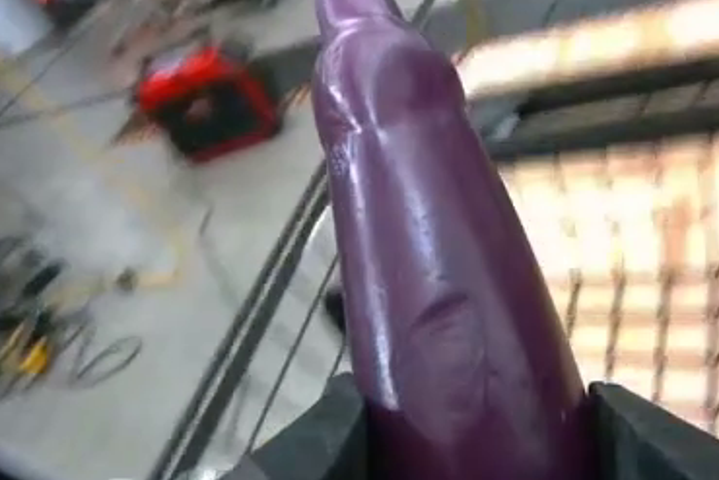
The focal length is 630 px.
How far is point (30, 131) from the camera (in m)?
3.911
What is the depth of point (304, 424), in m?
0.086
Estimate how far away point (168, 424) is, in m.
1.731
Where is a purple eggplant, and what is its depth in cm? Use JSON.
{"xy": [449, 311], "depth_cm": 9.2}
